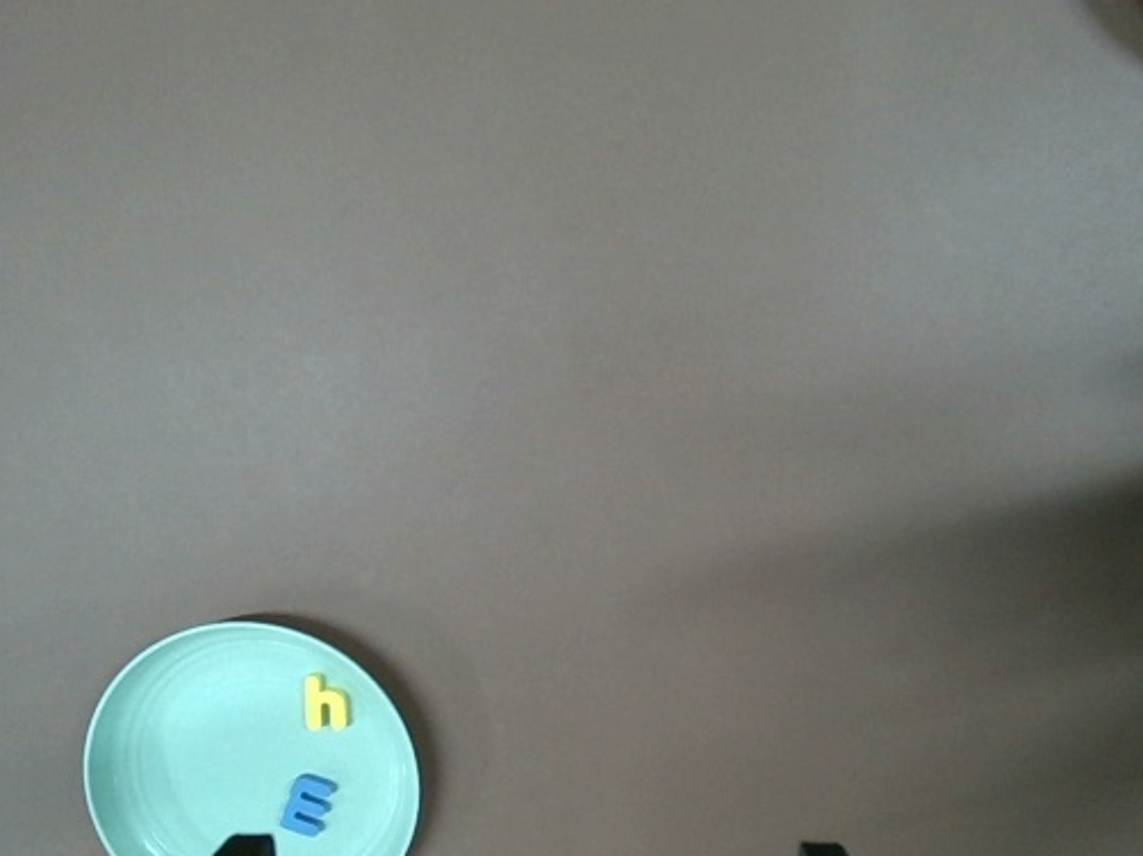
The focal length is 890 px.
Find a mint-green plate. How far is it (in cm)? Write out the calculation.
Location: (201, 743)
Opposite edges: (89, 732), (418, 814)
Span in pixels = sqrt((418 - 89)**2 + (814 - 732)**2) = 339 px
Actual span ~ 20.0 cm
Depth = focal length * actual span / span in pixels = 890 * 20.0 / 339 = 52.5 cm
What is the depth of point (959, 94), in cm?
48.0
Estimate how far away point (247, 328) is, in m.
0.500
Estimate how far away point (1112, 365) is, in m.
0.505
